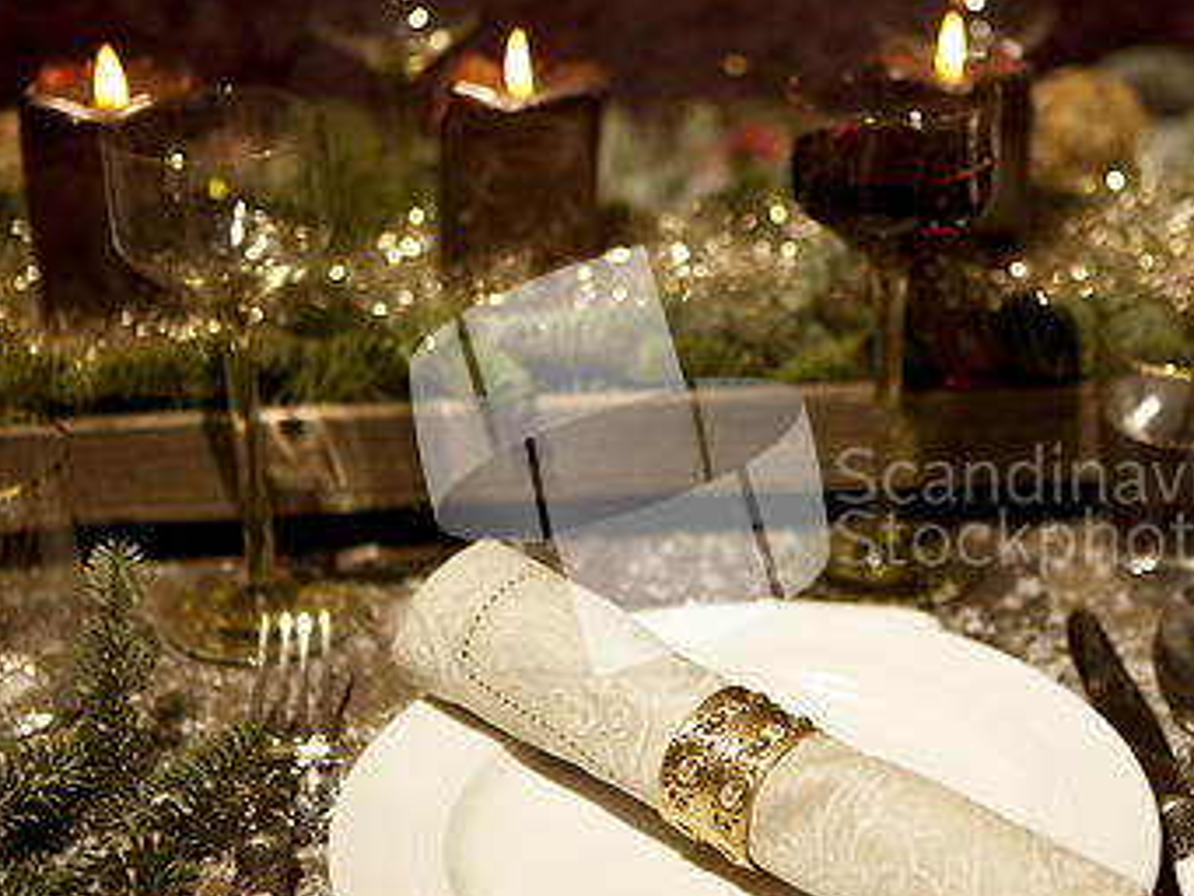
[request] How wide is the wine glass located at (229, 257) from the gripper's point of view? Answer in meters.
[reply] That'd be about 0.069 m.
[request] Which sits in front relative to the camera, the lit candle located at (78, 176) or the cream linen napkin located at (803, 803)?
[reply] the cream linen napkin
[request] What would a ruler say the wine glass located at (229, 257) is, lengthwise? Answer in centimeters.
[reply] around 19.7 cm
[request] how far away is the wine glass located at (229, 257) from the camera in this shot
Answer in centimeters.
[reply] The depth is 95.7 cm.
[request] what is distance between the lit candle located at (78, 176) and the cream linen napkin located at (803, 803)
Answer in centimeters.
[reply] 42.4 cm or so.
